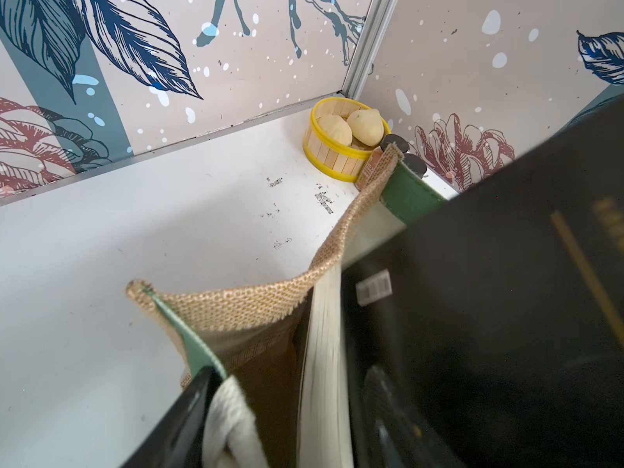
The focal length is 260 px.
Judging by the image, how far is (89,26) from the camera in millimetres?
297

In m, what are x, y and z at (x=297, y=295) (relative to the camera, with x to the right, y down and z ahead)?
(-0.007, 0.025, 0.115)

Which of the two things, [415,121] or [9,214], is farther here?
[415,121]

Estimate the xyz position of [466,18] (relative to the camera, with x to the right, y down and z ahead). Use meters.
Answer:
(0.288, -0.381, 0.513)

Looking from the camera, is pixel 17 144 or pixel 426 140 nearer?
pixel 17 144

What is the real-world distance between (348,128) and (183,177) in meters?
0.305

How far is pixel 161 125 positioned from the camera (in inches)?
17.22

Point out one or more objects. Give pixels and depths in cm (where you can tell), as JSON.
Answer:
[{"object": "black book", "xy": [525, 284]}, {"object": "white handle", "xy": [229, 425], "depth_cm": 7.4}]

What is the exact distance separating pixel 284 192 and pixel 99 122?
30.0cm

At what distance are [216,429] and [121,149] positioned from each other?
484mm

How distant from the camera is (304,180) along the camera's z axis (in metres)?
0.484

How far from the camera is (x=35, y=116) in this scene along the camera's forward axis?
31.1 cm

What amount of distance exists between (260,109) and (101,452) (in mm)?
574

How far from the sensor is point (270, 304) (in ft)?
0.353

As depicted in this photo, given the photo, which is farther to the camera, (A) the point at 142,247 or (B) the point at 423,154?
(B) the point at 423,154

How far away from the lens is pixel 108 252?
0.316 metres

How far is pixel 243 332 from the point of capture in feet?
0.355

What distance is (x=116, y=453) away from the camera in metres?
0.227
